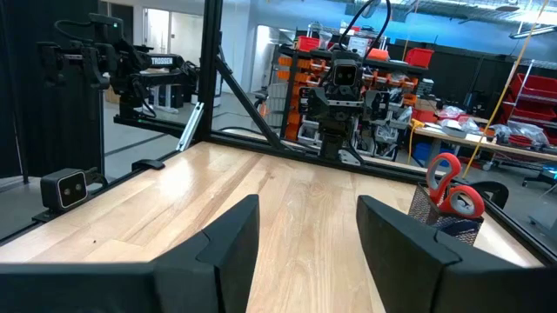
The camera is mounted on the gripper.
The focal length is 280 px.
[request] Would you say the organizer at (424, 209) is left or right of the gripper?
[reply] Right
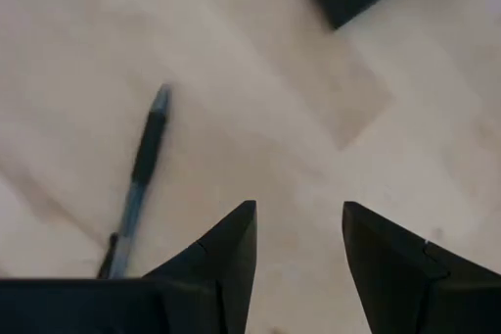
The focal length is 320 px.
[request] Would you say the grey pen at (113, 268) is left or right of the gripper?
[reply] Left
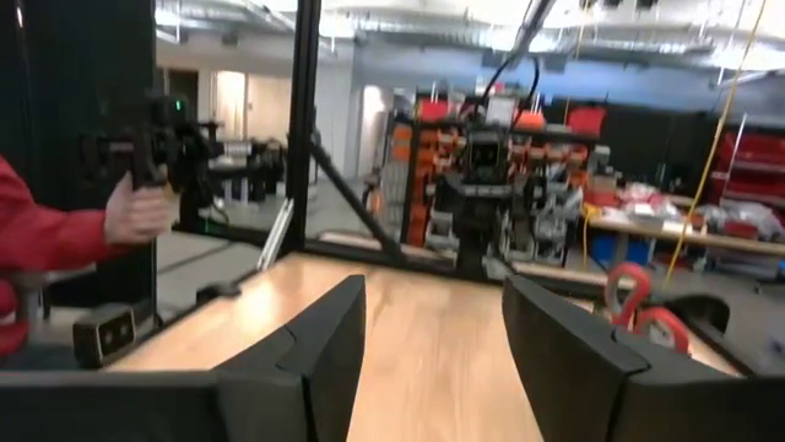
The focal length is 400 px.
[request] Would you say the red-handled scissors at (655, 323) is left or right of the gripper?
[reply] Right
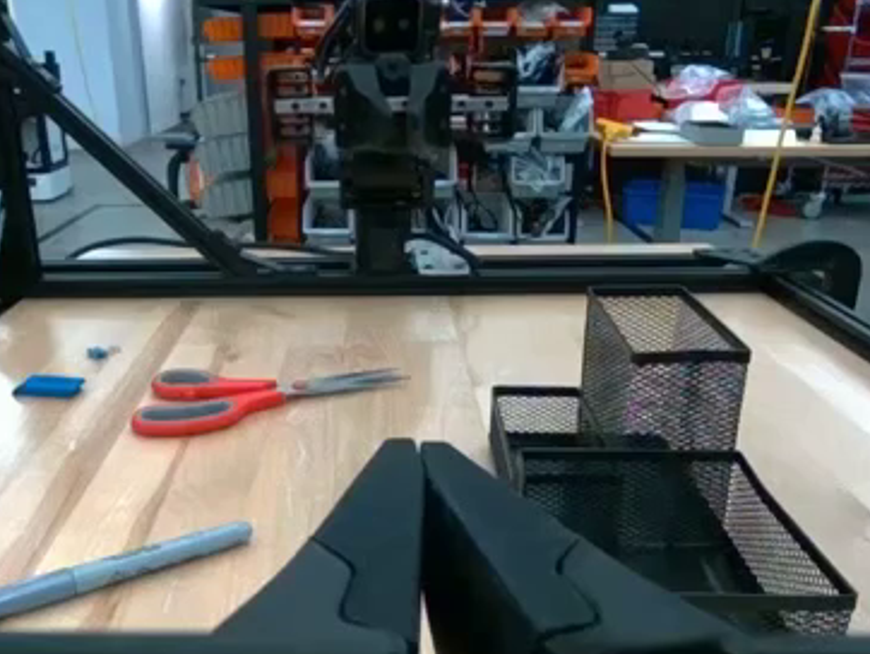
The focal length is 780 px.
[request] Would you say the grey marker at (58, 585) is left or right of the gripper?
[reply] Left
